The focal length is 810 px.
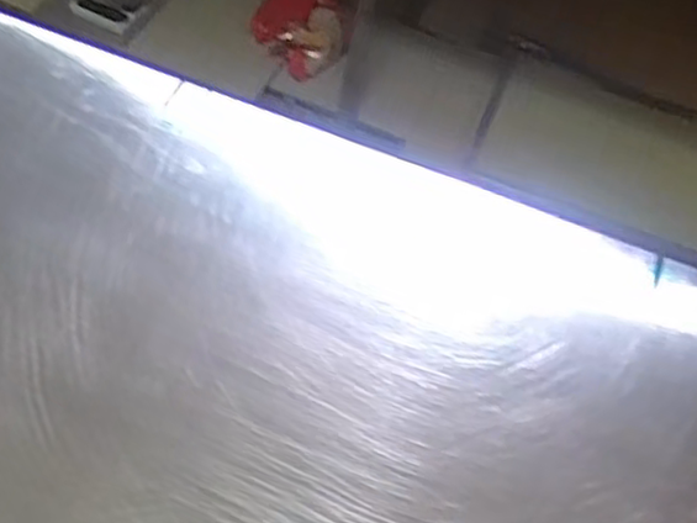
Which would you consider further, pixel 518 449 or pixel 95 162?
pixel 95 162

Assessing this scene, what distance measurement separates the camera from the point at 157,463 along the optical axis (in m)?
0.509

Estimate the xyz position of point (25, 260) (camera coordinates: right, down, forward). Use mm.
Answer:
(-240, 0, 591)

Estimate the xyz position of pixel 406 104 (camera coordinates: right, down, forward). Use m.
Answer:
(0.129, -0.353, 1.839)

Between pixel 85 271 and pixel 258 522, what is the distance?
223 millimetres

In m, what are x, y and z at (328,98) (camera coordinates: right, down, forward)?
(-0.044, -0.363, 1.805)

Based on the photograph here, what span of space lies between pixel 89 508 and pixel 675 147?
4.888 feet

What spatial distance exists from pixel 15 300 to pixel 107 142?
161 millimetres

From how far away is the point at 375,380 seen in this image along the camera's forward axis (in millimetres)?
568

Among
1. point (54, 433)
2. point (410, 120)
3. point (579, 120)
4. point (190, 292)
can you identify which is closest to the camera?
point (54, 433)

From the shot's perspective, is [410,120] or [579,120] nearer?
[579,120]

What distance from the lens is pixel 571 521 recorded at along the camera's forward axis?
0.528m

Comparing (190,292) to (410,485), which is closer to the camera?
(410,485)

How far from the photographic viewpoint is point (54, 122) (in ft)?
2.191

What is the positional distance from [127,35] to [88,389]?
54.01 inches

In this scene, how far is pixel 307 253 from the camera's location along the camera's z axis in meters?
0.631

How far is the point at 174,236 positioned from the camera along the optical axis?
2.029 feet

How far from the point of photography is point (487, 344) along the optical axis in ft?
1.960

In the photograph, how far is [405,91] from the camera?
181.6cm

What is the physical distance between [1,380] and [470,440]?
0.316 m

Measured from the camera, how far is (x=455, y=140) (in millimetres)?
1832

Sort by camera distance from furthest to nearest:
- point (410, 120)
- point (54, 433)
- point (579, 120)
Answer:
point (410, 120) > point (579, 120) > point (54, 433)

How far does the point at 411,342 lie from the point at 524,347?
0.082 metres
